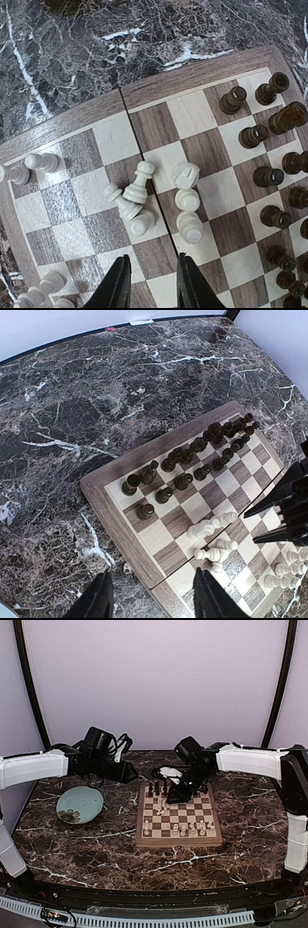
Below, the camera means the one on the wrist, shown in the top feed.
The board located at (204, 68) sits 16.0 cm from the camera.
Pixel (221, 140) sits 15.4 cm from the camera.
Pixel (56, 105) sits 19.4 cm from the camera.
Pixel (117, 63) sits 19.3 cm from the camera.
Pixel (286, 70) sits 15.6 cm from the camera.
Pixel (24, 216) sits 16.0 cm from the camera.
